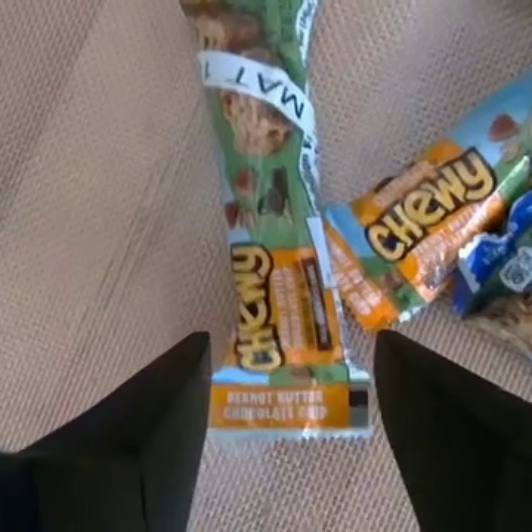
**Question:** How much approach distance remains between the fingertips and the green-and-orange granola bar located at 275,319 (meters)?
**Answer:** Approx. 0.010 meters

